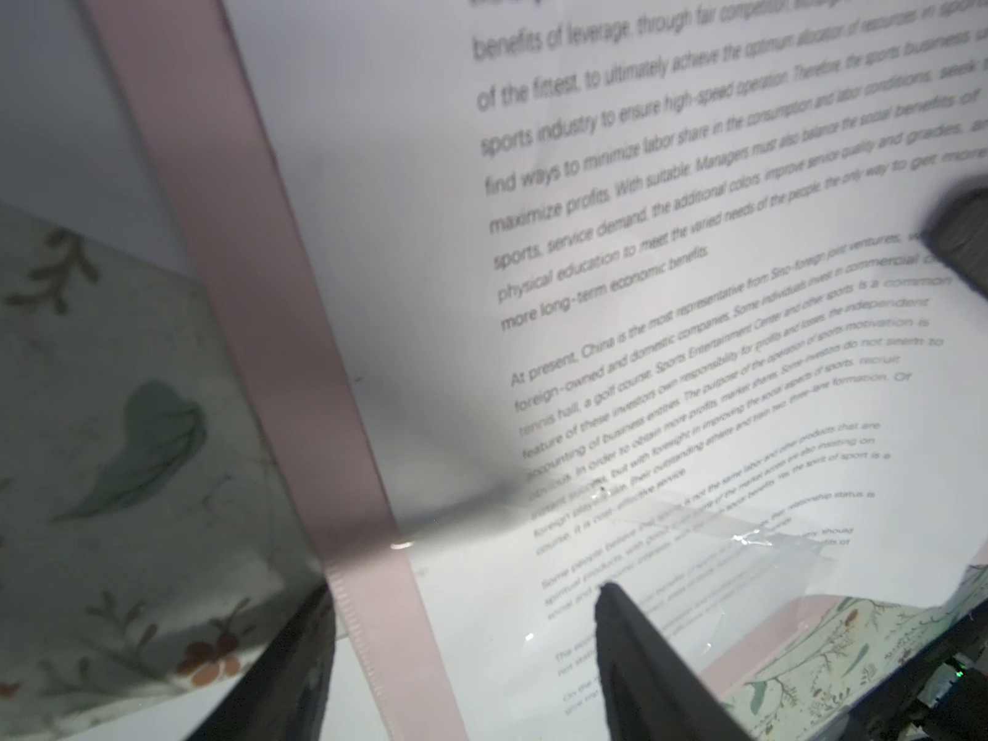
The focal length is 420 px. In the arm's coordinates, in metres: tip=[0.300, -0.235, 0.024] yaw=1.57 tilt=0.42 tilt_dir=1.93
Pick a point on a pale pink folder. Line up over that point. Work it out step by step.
Pale pink folder: at (165, 39)
Where the gripper would land: (440, 568)
Gap right in the image ≈ -0.039 m
Gap up in the image ≈ 0.100 m
Image right, in the arm's axes = (cos(yaw), sin(yaw)) = (cos(1.57), sin(1.57)) = (0.001, 1.000)
Image up, in the arm's axes = (-sin(yaw), cos(yaw)) = (-1.000, 0.001)
Move = gap right × image right + gap up × image up = -0.039 × (0.001, 1.000) + 0.100 × (-1.000, 0.001) = (-0.100, -0.039) m
New position = tip + move = (0.300, -0.235) + (-0.100, -0.039) = (0.200, -0.274) m
Distance to move = √((-0.100)² + (-0.039)²) = 0.107 m
Lined up before moving (within 0.02 m)? 0.107 ≥ 0.02, so no
